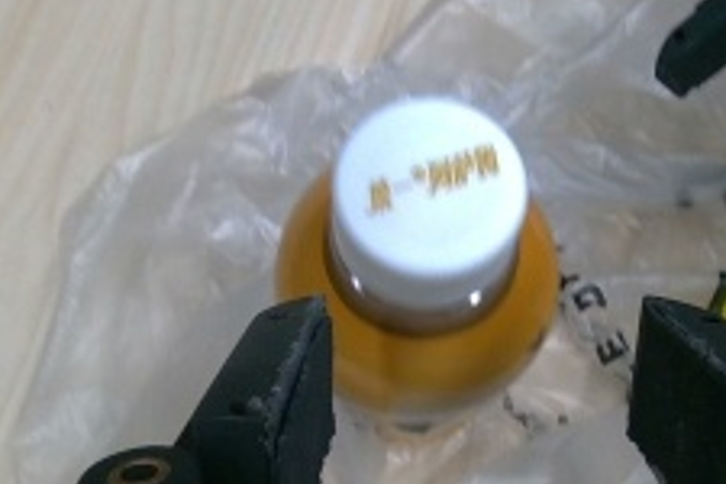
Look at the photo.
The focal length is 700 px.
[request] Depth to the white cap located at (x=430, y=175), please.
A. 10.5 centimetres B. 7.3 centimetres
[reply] A
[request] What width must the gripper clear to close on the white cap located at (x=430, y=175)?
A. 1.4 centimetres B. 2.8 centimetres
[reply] B
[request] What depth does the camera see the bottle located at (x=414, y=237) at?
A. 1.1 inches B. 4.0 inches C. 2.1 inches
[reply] B
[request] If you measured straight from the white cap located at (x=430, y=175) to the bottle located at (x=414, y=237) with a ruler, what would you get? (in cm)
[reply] 1.0 centimetres
